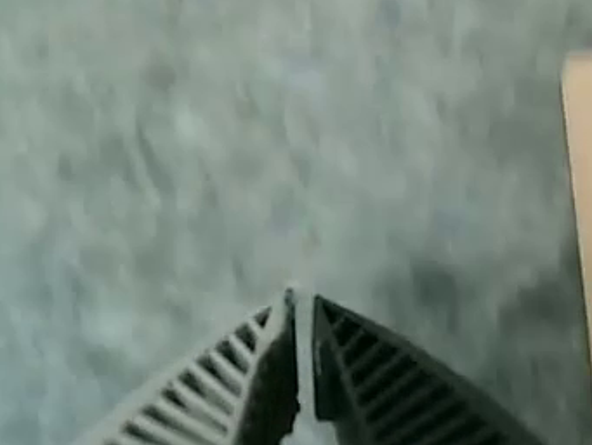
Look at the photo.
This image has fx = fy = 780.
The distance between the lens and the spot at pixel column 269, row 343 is 11.2 cm.
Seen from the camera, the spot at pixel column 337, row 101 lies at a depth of 16.7 cm.
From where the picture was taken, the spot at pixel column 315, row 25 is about 17.4 cm away.
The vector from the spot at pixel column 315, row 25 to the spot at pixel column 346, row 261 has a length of 5.5 cm.
